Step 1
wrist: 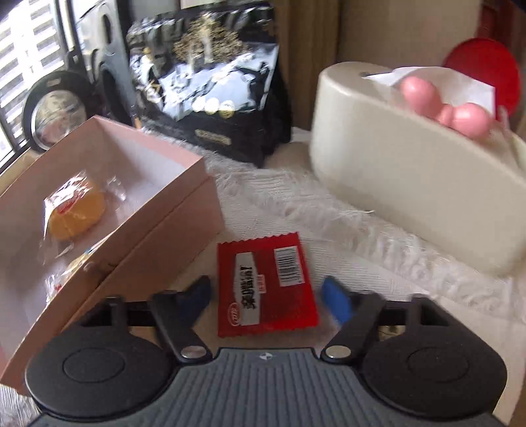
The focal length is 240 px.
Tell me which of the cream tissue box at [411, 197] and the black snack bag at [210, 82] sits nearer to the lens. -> The cream tissue box
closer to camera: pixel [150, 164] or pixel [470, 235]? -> Pixel [470, 235]
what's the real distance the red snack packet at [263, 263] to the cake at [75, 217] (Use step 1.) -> 166 mm
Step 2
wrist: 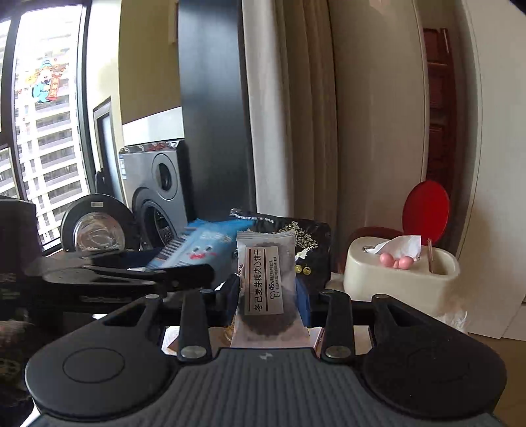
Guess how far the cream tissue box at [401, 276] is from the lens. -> 381 mm
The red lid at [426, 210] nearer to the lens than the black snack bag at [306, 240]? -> No
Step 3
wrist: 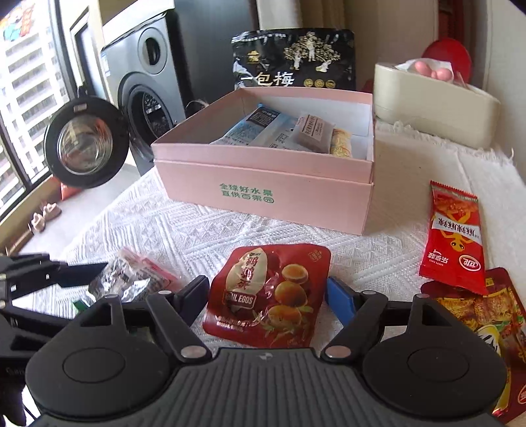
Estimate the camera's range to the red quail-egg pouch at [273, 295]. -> 126 mm
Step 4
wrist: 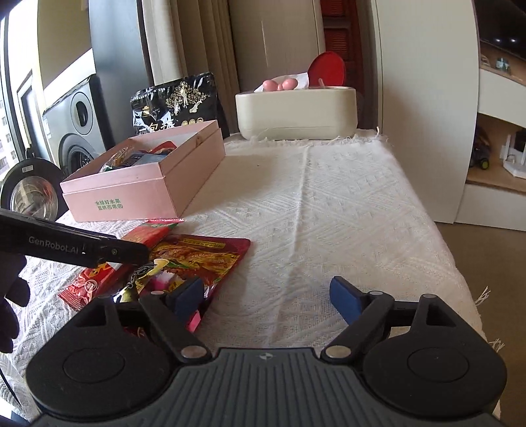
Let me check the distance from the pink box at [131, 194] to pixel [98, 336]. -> 228 mm
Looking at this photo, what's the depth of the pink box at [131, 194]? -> 244 mm
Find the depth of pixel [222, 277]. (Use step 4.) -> 169 mm
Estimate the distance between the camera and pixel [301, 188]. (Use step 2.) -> 604 mm
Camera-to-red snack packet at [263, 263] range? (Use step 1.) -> 166 mm
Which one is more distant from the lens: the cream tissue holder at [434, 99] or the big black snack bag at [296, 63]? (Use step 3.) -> The big black snack bag
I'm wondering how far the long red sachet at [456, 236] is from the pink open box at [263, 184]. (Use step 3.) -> 168 mm
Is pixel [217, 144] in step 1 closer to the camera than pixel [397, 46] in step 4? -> Yes
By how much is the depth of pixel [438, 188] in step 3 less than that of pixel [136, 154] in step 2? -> 747 mm
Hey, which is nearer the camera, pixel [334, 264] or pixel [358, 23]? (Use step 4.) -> Pixel [334, 264]
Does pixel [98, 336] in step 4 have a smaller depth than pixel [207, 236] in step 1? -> Yes
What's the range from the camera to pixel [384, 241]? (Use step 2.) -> 479 mm
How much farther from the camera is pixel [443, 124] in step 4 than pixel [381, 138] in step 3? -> 420 mm
